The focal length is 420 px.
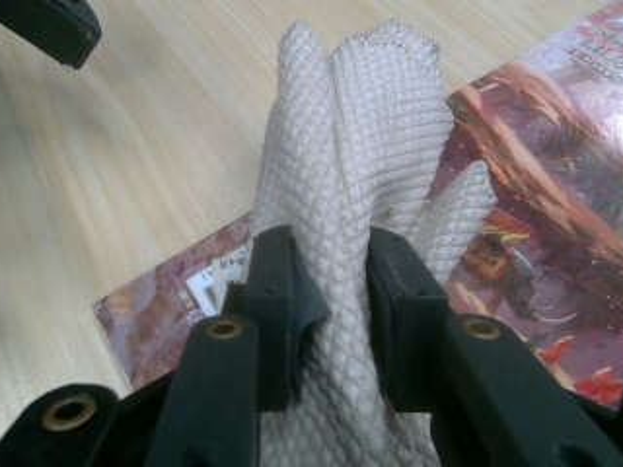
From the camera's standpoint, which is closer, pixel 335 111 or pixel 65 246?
pixel 335 111

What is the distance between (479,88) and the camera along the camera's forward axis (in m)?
0.148

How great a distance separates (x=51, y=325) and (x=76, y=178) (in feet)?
0.167

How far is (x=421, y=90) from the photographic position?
0.104 metres

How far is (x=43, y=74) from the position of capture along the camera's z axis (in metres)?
0.160

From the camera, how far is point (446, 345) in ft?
0.208

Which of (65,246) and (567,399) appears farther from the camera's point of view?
(65,246)

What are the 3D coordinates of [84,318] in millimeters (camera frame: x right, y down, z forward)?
(-64, 24, 116)

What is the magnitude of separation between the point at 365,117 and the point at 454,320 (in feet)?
0.157

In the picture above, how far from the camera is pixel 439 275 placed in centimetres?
9.9

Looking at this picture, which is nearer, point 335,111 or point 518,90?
point 335,111

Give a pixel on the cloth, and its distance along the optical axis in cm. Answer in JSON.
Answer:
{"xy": [363, 146], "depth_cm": 9.0}

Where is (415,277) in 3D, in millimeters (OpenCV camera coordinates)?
(18, 7, 73)

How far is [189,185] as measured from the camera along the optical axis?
5.37 inches

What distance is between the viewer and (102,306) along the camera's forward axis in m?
0.116

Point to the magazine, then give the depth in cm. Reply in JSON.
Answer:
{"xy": [577, 195], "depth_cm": 12.6}

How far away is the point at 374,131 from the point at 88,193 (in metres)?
0.097

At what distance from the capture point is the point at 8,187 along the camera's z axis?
13.6 cm

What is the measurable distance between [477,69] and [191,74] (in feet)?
0.353
